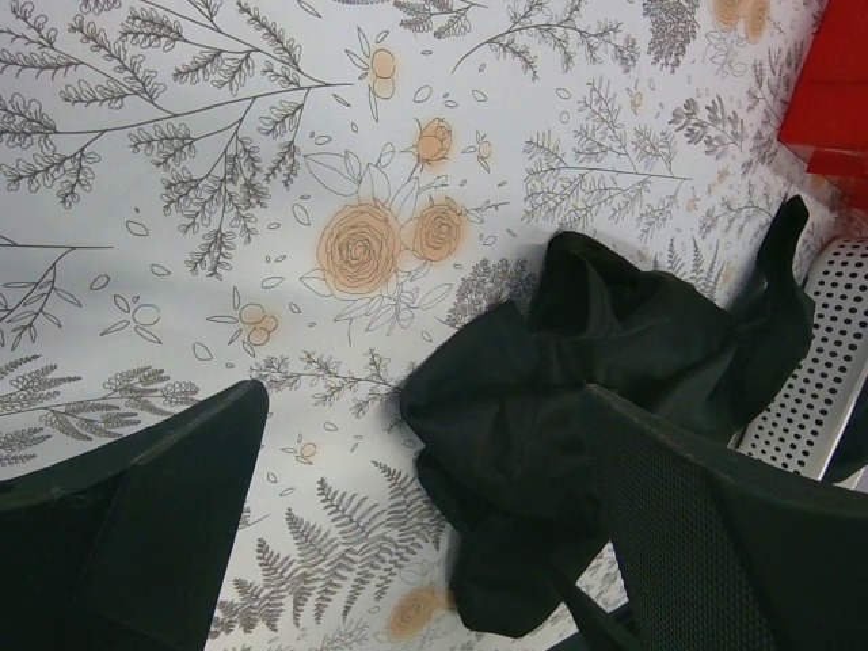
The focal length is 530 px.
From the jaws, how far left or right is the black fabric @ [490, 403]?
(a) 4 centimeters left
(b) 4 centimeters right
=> (b)
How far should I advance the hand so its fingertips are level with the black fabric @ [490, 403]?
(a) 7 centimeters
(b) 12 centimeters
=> (a)
